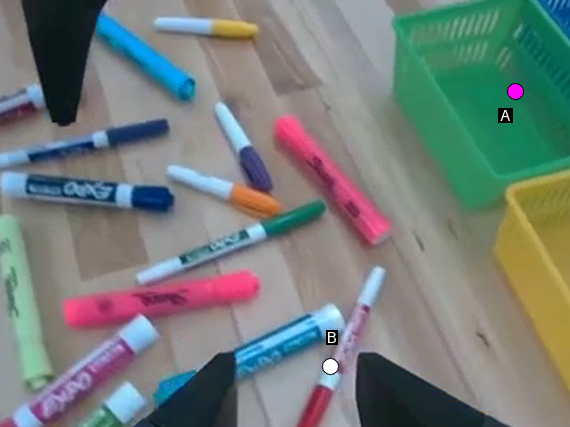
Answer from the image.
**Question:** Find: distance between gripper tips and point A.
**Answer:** Roughly 39.6 cm

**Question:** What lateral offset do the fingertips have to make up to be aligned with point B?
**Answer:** Right: 3.9 cm

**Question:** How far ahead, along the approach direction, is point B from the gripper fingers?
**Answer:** Roughly 17.3 cm

